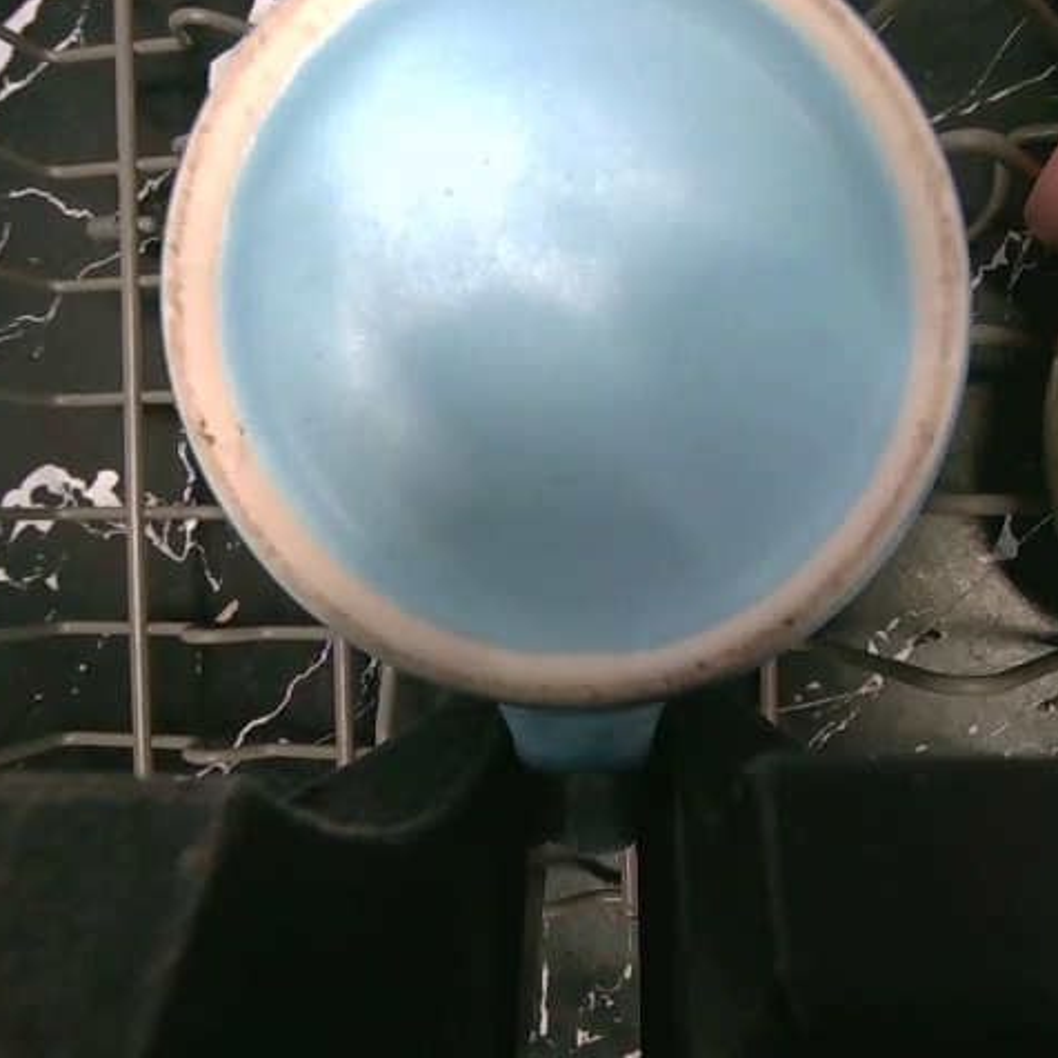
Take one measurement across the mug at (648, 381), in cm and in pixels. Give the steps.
Real size ≈ 5.9 cm
Edges: (172, 381), (961, 381)
Size in pixels = 961 - 172 = 789 px
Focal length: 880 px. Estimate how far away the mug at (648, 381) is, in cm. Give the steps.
Distance from the camera = focal length * real size / size in pixels = 880 * 5.9 / 789 = 6.6 cm
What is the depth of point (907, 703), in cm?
18.3
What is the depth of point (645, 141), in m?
0.066
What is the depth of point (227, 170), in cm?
6.4
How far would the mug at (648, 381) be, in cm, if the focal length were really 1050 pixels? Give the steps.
Distance from the camera = focal length * real size / size in pixels = 1050 * 5.9 / 789 = 7.9 cm
